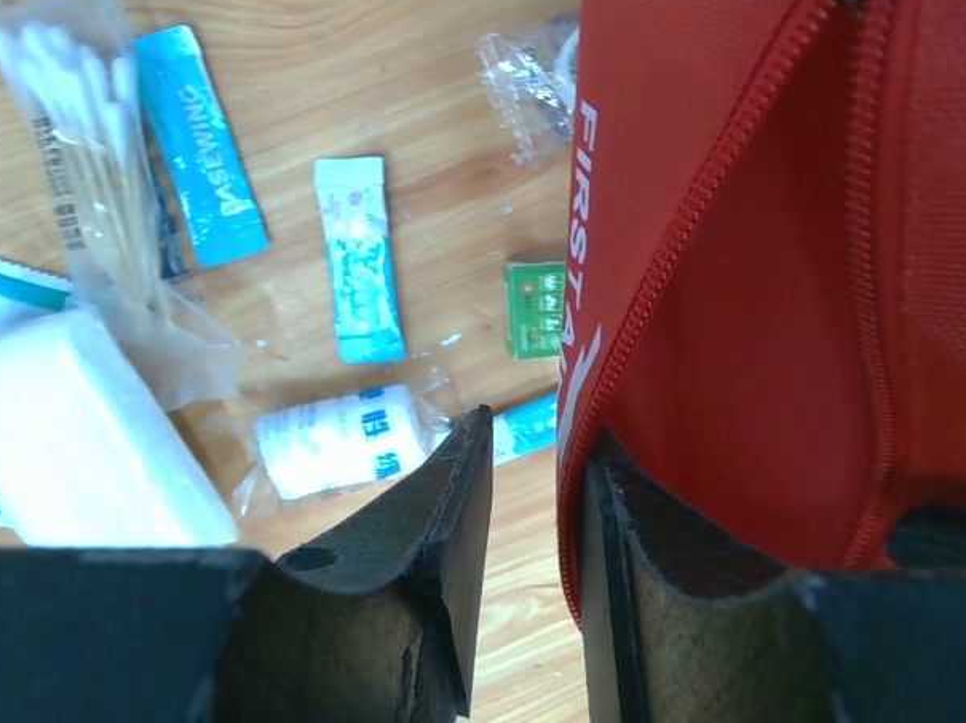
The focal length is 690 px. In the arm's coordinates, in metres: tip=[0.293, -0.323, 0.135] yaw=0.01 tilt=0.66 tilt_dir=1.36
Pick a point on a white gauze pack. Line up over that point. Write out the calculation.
White gauze pack: pixel (34, 396)
Going straight down, the gripper lands at: (478, 312)
Error right in the image ~ -0.141 m
Error up in the image ~ -0.016 m
Image right, in the arm's axes = (cos(yaw), sin(yaw)) = (cos(0.01), sin(0.01)) = (1.000, 0.010)
Image up, in the arm's axes = (-sin(yaw), cos(yaw)) = (-0.010, 1.000)
Move = error right * image right + error up * image up = -0.141 * (1.000, 0.010) + (-0.016) * (-0.010, 1.000) = (-0.141, -0.017) m
Goal = tip + move = (0.293, -0.323) + (-0.141, -0.017) = (0.152, -0.340) m
Distance to move = sqrt((-0.141)**2 + (-0.017)**2) = 0.142 m
Already lined up (within 0.02 m)? 0.142 >= 0.02, so no
